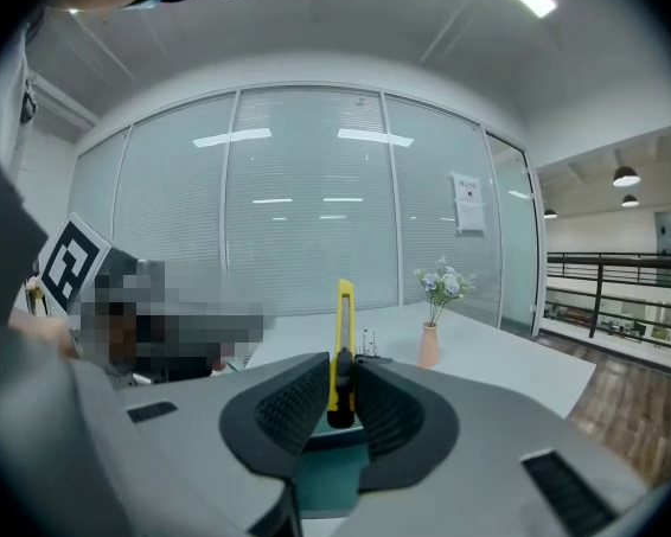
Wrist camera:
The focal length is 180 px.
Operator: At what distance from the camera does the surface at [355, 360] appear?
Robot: Estimated at 0.107 m.
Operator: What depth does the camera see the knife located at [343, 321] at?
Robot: Roughly 0.131 m.
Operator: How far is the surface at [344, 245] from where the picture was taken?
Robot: 1.121 m from the camera.
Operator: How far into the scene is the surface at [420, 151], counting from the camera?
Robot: 1.164 m from the camera.
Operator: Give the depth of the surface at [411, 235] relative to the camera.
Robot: The surface at [411, 235] sits about 1.185 m away.
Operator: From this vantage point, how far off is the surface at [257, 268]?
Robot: Its depth is about 1.064 m.
